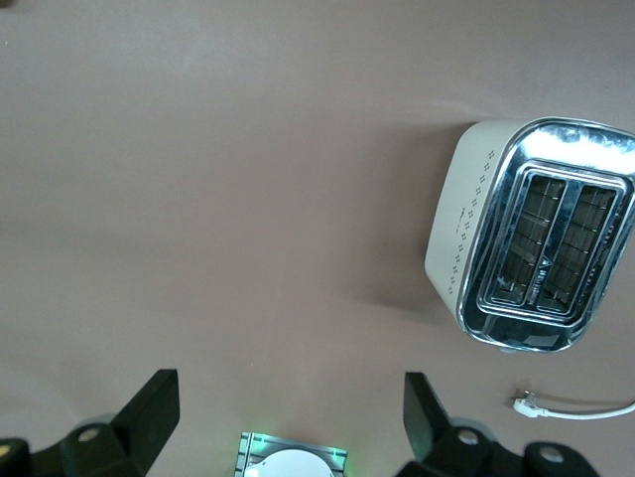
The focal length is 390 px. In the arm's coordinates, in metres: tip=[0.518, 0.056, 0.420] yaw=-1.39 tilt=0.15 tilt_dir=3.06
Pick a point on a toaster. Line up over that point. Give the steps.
Toaster: pixel (525, 238)
Going straight down, the gripper lands at: (320, 207)
Error right in the image ≈ 0.234 m
Error up in the image ≈ -0.011 m
Image right, in the arm's axes = (cos(yaw), sin(yaw)) = (cos(-1.39), sin(-1.39)) = (0.180, -0.984)
Image up, in the arm's axes = (-sin(yaw), cos(yaw)) = (0.984, 0.180)
Move = error right × image right + error up × image up = 0.234 × (0.180, -0.984) + (-0.011) × (0.984, 0.180) = (0.031, -0.232) m
New position = tip + move = (0.518, 0.056) + (0.031, -0.232) = (0.549, -0.176) m
Length of the move = √(0.031² + (-0.232)²) = 0.234 m
Already lined up (within 0.02 m)? 0.234 ≥ 0.02, so no
